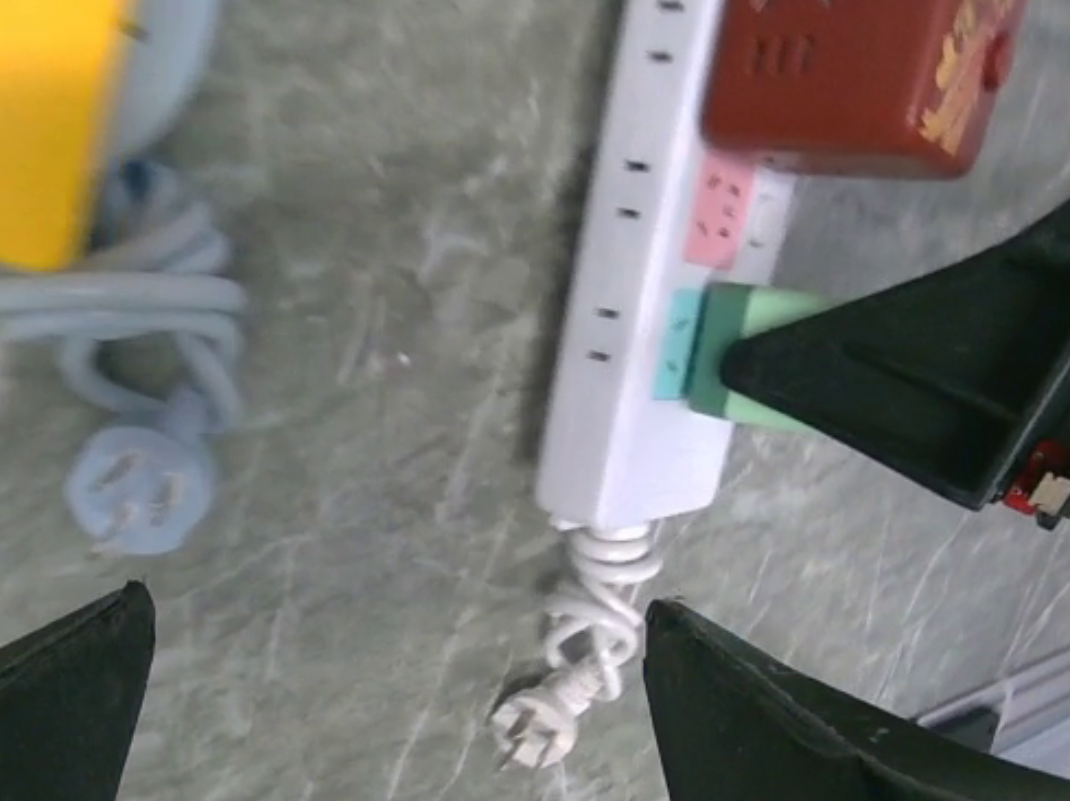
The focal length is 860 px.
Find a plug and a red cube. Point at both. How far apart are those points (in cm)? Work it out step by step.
Plug: pixel (138, 491), depth ≈ 22.3 cm
Red cube: pixel (839, 79), depth ≈ 20.3 cm
Offset in the image plane ≈ 20.0 cm
Depth offset = 22.3 - 20.3 = 2.0 cm
Straight-line distance = √(offset in the image plane² + depth offset²) = √(20.0² + 2.0²) = 20.1 cm
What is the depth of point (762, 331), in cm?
24.7
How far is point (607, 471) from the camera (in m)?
0.265
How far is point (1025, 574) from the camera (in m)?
0.534
